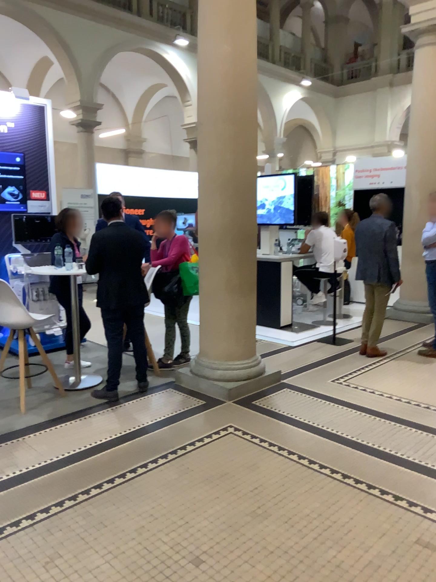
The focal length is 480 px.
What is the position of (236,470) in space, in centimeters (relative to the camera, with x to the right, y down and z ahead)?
(11, 110, 293)

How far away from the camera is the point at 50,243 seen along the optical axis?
186 inches

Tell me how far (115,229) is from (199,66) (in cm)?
152

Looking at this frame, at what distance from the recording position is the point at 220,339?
167 inches

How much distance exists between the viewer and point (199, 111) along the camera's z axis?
4039 millimetres

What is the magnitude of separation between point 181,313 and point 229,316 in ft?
2.66

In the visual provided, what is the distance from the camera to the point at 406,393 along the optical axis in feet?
13.7

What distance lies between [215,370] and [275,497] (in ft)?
5.80

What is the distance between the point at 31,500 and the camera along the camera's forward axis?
2619 mm

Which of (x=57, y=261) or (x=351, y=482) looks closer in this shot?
(x=351, y=482)

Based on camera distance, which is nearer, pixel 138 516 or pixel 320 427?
pixel 138 516

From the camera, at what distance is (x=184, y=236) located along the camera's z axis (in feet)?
16.0

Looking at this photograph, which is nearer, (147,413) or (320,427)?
(320,427)

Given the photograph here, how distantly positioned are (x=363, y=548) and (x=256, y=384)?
2180mm

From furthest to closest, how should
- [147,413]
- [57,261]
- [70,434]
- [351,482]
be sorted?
[57,261] → [147,413] → [70,434] → [351,482]

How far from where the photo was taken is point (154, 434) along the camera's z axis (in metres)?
3.41

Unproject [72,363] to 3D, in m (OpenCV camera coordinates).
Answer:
(-1.48, 0.75, 4.85)

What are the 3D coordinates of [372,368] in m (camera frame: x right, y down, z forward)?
(1.54, 0.79, 4.84)

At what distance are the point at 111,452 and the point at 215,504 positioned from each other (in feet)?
2.94

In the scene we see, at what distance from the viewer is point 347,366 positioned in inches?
193

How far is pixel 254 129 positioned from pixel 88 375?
107 inches

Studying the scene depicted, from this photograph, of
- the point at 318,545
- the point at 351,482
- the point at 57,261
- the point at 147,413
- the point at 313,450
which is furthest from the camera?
the point at 57,261

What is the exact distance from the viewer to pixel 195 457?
309cm
